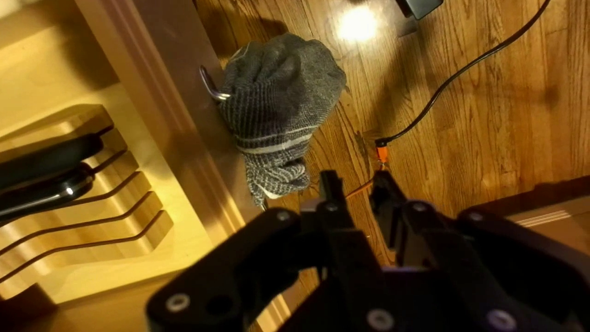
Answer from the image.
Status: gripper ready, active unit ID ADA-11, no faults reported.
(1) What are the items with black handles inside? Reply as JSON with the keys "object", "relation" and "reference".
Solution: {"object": "black-handled items", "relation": "in", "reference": "open drawer"}
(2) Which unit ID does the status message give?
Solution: Unit ADA-11
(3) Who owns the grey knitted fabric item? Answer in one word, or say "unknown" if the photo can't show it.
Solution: Unknown
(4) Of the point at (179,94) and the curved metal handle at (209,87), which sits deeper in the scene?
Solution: the curved metal handle at (209,87)
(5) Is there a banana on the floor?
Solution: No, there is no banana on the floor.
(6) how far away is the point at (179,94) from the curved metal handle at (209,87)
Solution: 1.9 inches
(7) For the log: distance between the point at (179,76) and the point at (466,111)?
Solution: 42.6 inches
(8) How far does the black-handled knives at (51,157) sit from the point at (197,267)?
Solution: 8.7 inches
